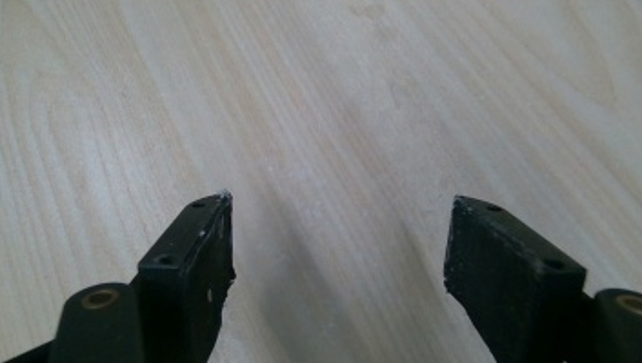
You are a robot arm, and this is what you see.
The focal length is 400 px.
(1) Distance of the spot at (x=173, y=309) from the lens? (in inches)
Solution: 2.6 in
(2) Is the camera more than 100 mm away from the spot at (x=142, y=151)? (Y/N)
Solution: Y
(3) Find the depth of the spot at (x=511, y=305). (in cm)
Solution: 7.4 cm
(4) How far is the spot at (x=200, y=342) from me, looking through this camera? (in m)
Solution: 0.073 m
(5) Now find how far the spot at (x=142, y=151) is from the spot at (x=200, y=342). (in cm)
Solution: 8.1 cm
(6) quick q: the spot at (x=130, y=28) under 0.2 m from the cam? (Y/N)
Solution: Y
